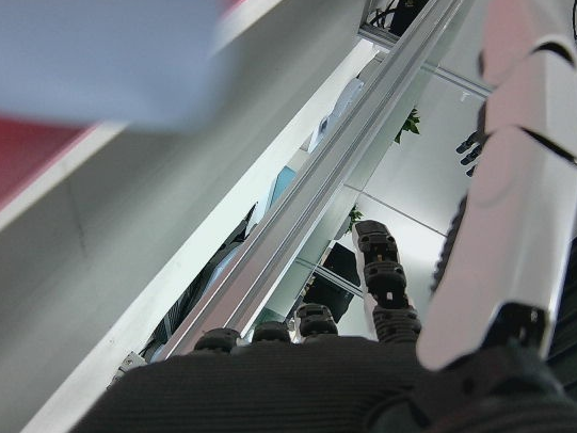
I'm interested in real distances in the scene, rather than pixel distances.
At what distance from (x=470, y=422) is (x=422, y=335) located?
0.020m

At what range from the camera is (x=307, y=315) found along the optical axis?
0.669 ft

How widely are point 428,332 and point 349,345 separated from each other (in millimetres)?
18

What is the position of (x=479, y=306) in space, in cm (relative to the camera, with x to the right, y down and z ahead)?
(2.8, 1.3, 7.2)

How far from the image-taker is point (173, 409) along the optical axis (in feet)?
0.249

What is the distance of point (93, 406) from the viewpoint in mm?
80

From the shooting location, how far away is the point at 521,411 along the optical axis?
0.060 m

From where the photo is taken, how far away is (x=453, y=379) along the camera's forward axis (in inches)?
2.76

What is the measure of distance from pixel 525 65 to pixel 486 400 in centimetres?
5.7

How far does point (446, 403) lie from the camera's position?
6.9 cm

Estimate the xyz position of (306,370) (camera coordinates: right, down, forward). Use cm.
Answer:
(0.3, 2.6, 8.4)

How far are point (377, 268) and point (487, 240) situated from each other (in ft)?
0.457

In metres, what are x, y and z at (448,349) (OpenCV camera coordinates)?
(0.024, 0.020, 0.075)

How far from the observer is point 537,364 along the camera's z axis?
65 mm

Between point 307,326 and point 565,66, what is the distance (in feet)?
0.436

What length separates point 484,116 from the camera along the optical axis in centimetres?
9.1

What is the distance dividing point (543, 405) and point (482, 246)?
0.95 inches

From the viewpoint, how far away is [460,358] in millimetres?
74
